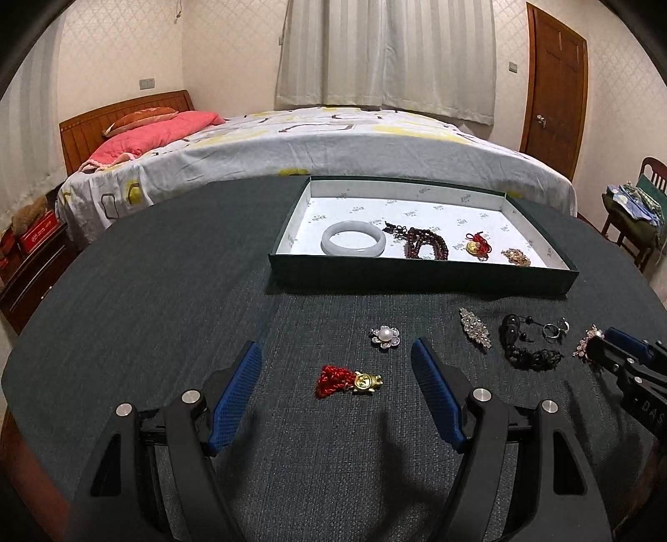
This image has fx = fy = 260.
i need the depth for the spot at pixel (244, 364)
(A) 9 cm
(B) 18 cm
A
What's the straight distance from the spot at pixel (356, 259) over to the spot at pixel (286, 94)?
(A) 195 cm
(B) 346 cm
(C) 613 cm
(D) 110 cm
A
Report the depth value at the spot at pixel (286, 94).
(A) 152 cm
(B) 106 cm
A
In terms of distance to the camera, which is greater: the spot at pixel (345, 117) or the spot at pixel (217, 102)?
(A) the spot at pixel (217, 102)
(B) the spot at pixel (345, 117)
A
